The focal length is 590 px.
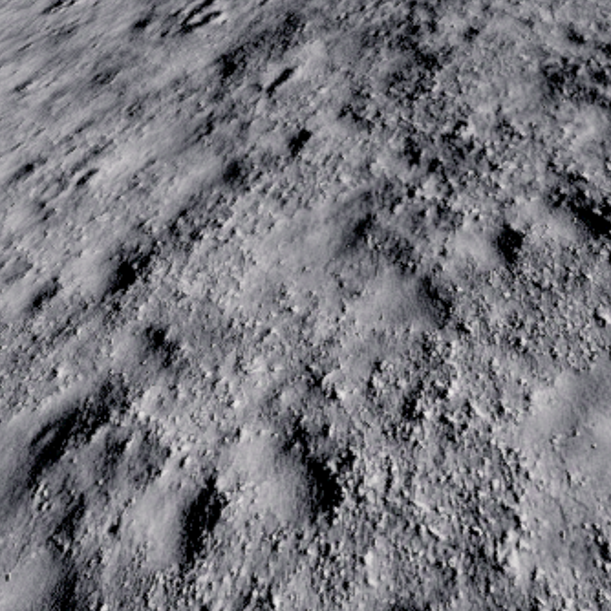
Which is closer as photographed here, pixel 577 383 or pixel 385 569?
pixel 385 569

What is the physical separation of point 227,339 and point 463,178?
3604 mm

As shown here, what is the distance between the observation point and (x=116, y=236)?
8636mm

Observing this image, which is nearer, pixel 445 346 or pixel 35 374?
pixel 445 346

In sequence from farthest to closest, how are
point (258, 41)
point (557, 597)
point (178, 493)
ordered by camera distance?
point (258, 41) → point (178, 493) → point (557, 597)

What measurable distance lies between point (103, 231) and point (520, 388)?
6.24m

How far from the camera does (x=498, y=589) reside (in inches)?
167

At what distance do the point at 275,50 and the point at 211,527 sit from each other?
9.54 m

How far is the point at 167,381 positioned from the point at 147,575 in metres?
1.90

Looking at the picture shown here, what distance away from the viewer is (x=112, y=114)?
1152 cm

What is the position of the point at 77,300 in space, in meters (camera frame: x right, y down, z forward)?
(-2.71, -0.12, 7.89)

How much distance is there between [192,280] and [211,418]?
2081mm

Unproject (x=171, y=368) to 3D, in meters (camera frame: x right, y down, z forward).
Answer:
(-1.35, 0.62, 6.65)

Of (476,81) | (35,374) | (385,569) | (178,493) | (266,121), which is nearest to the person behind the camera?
(385,569)

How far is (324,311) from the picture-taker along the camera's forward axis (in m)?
6.54

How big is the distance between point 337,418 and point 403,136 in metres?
4.71

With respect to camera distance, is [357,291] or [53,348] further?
[53,348]

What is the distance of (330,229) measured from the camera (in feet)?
24.5

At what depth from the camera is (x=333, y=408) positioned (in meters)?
5.68

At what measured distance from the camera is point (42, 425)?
6641 millimetres

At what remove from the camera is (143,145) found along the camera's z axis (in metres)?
10.3

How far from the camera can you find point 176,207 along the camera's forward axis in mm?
8747

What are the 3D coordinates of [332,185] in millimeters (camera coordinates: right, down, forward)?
(403, -1694, 8090)
